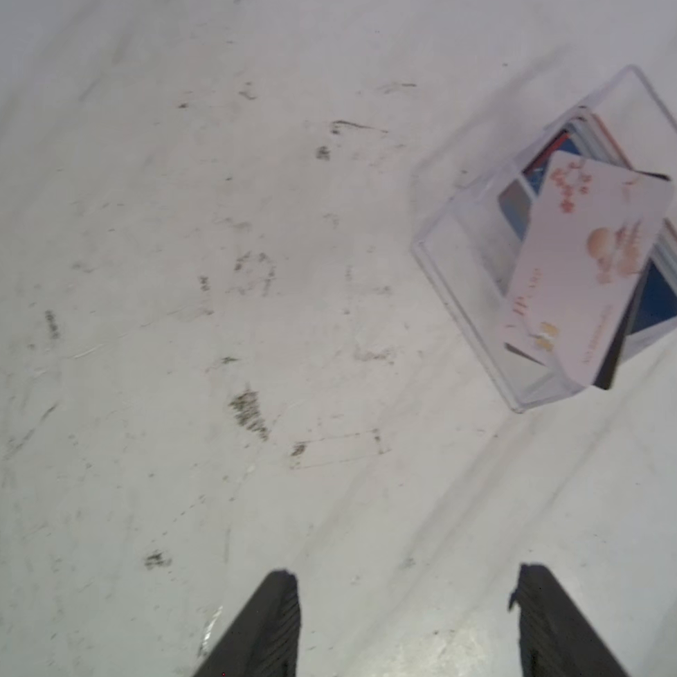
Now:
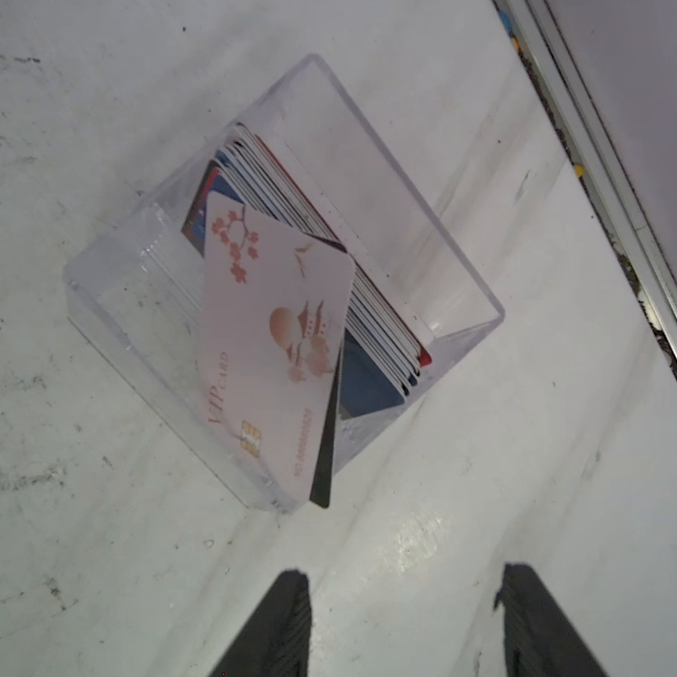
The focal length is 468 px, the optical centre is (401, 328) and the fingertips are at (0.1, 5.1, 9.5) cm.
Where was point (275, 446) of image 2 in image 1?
[568, 339]
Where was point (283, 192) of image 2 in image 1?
[608, 151]
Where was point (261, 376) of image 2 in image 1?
[568, 284]
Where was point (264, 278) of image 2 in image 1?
[590, 208]
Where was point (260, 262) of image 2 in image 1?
[589, 196]
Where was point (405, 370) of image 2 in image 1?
out of view
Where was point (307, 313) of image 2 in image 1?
[625, 229]
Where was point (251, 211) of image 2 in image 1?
[589, 160]
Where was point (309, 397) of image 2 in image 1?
[612, 295]
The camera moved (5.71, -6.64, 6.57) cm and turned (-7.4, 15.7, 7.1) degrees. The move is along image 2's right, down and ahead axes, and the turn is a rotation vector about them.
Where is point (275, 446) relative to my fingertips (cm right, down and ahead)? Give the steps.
Same point in image 1: (568, 339)
Lens distortion: small
With the camera's turn undone = (568, 339) rotated by (7.4, -15.7, -7.1) degrees = (430, 267)
Parallax in y = 267 - 446 = -179 px
Pixels from centre = 267 - 328 = -61 px
Depth = (focal length * move down - pixels from centre * move ahead) / parallax = (468 * (-6.64) - (-61) * 6.57) / (-179) = (-3107.52 - (-400.77)) / (-179) = -2706.75 / (-179) = 15.1 cm
Right of the camera: about -4.1 cm
Down from the camera: about 3.5 cm
From the fingertips = (right, down, depth) - fingertips = (-4.1, 3.5, 15.1) - (0.1, 5.1, 9.5) = (-4.2, -1.6, 5.6) cm
Would the fingertips close on that exact spot? no
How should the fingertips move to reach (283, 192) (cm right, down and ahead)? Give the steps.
Same point in image 1: (608, 151)
Lens distortion: small
With the camera's turn undone = (608, 151) rotated by (7.4, -15.7, -7.1) degrees = (450, 77)
Parallax in x = 450 - 283 = 167 px
Pixels from centre = 450 - 401 = 49 px
Depth = (focal length * move right - pixels from centre * move ahead) / parallax = (468 * 5.71 - 49 * 6.57) / 167 = (2672.28 - 321.93) / 167 = 2350.35 / 167 = 14.1 cm
Right of the camera: about -3.6 cm
Down from the camera: about -3.8 cm
From the fingertips = (right, down, depth) - fingertips = (-3.6, -3.8, 14.1) - (0.1, 5.1, 9.5) = (-3.7, -8.9, 4.6) cm
Would the fingertips close on that exact spot? no
